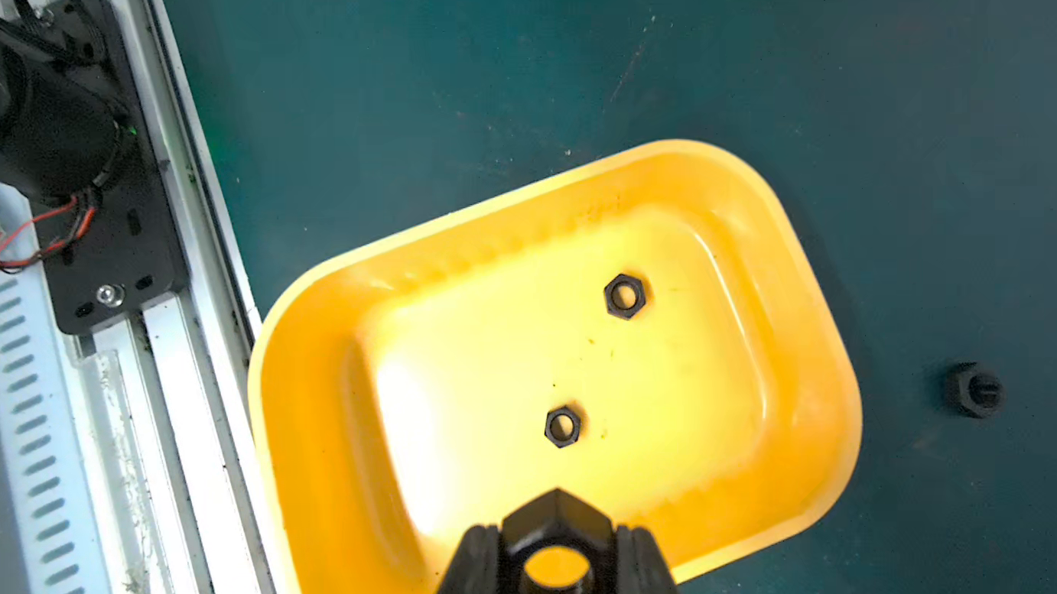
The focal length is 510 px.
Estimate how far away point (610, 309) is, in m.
0.290
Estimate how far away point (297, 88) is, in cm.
33.1
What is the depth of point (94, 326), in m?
0.286
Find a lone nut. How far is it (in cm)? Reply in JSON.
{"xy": [973, 388], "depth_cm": 27.9}
